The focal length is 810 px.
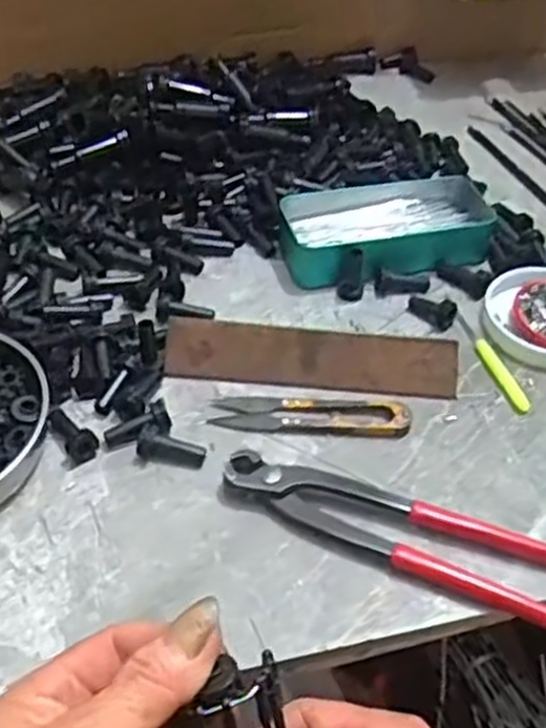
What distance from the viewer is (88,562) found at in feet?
1.367

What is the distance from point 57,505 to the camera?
44.1 cm

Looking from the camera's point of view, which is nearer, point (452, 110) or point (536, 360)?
point (536, 360)

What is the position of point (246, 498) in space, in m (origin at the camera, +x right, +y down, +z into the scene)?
(-0.014, 0.073, 0.442)

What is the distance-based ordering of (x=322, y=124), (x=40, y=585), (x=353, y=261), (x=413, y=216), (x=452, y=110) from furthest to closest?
(x=452, y=110) > (x=322, y=124) > (x=413, y=216) > (x=353, y=261) > (x=40, y=585)

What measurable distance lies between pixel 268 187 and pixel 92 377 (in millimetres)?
222

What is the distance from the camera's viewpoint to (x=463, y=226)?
606mm

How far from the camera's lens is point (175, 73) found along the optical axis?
0.778 metres

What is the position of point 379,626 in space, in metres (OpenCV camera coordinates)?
(0.052, 0.127, 0.391)

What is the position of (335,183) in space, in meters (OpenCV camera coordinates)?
(0.052, -0.149, 0.667)

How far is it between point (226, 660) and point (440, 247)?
1.309ft

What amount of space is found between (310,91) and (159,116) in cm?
15.2

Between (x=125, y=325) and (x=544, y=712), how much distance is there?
0.863m

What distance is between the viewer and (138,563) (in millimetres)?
417

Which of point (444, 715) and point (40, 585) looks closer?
point (40, 585)

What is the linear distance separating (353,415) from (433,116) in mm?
425

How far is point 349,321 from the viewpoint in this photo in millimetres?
556

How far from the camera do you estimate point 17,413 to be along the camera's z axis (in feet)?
1.530

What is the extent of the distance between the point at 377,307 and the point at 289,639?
25.8cm

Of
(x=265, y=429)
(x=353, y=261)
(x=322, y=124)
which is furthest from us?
(x=322, y=124)

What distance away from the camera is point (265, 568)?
0.415 metres

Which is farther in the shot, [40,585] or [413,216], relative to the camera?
[413,216]

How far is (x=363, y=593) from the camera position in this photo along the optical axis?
0.404 m
